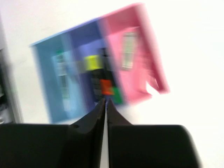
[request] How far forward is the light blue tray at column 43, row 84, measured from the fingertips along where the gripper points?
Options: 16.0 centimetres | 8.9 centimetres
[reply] 8.9 centimetres
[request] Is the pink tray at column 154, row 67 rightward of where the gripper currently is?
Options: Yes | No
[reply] Yes
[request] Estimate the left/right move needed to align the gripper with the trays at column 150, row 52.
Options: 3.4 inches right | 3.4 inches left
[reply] 3.4 inches right
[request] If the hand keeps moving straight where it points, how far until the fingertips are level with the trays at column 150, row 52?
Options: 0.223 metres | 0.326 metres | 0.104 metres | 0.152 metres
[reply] 0.152 metres
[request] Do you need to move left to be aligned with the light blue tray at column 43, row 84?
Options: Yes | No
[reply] Yes
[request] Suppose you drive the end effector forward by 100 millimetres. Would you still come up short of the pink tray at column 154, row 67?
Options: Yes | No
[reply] Yes
